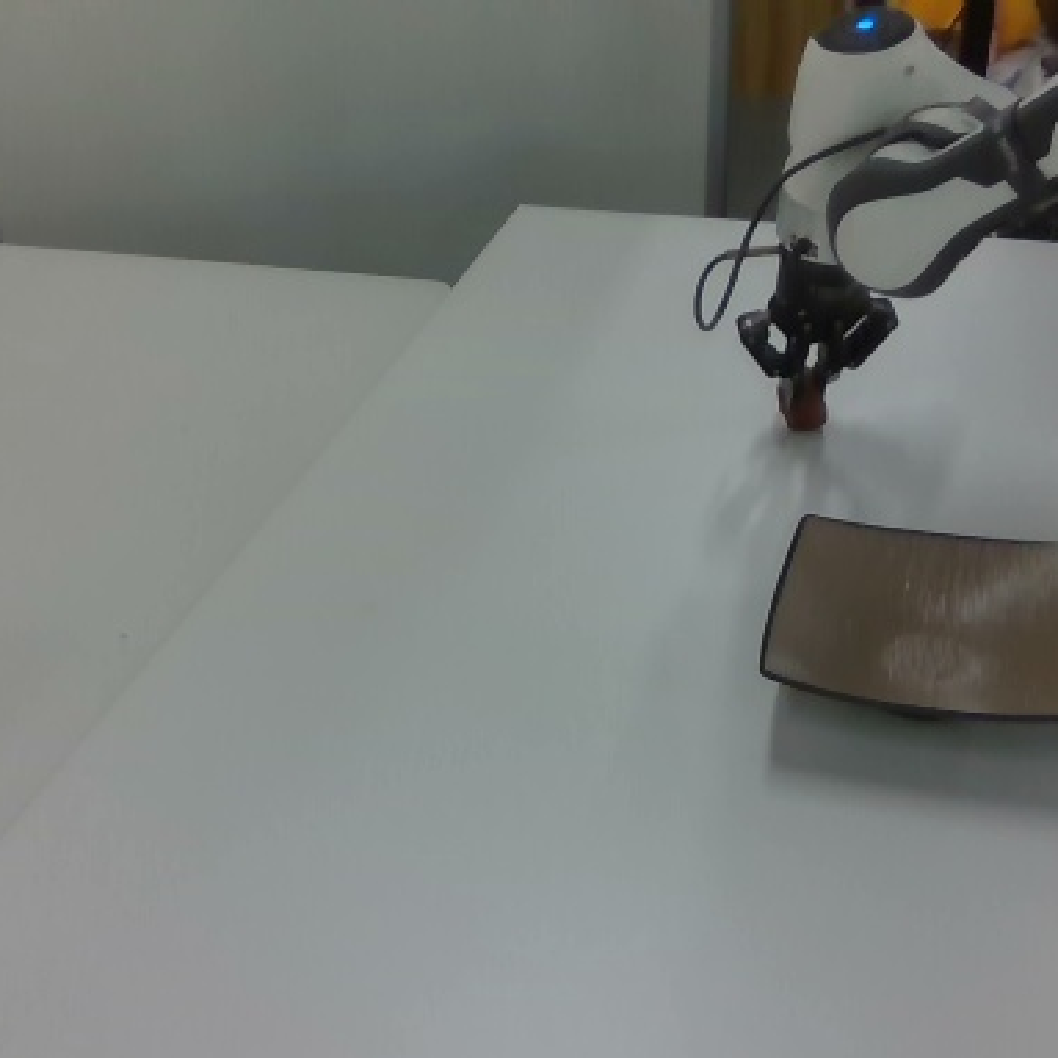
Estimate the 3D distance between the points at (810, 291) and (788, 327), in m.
0.059
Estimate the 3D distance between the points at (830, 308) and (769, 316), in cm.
6.0
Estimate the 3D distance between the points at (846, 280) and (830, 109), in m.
0.161
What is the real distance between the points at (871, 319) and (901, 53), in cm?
27.2
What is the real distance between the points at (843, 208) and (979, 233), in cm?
9.5
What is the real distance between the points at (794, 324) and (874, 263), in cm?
23.2
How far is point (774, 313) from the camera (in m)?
1.390
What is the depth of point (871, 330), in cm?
141.3
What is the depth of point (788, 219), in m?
1.306
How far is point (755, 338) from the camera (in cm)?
140.6
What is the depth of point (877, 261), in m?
1.163
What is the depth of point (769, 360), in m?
1.427
